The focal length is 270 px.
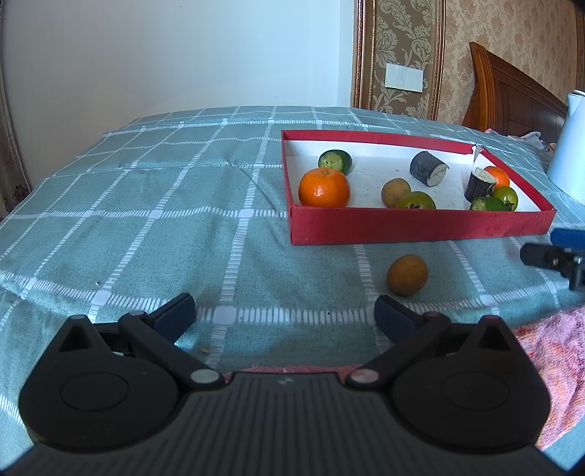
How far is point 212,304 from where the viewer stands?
0.507ft

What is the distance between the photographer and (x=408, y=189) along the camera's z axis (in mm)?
223

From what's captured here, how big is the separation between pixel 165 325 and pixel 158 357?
0.042 meters

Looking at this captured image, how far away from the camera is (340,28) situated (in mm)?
713

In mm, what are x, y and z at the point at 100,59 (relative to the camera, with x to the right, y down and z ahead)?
(-580, -540, 577)

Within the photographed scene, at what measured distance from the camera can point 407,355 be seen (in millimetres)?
67

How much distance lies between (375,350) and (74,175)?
438 mm

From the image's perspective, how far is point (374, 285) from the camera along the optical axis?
0.167 metres

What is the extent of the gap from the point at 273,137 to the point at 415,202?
10.86 inches

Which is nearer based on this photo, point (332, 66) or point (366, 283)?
point (366, 283)

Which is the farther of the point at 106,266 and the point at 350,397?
the point at 106,266

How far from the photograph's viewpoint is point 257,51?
2.350 ft

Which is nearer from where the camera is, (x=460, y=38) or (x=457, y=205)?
(x=457, y=205)

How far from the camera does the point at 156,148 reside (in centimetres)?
38.0

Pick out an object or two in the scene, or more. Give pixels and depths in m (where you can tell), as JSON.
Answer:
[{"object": "loose fruit", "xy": [407, 275], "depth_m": 0.151}, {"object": "bed cover", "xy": [153, 226], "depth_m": 0.219}, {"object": "pink towel", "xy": [548, 365]}, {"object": "red tray", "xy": [421, 225], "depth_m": 0.190}, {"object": "white jug", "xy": [568, 146]}]

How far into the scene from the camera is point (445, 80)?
0.872 meters

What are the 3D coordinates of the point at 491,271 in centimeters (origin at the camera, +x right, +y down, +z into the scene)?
(16.7, 3.3, 17.3)

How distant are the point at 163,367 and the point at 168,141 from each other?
1.403ft
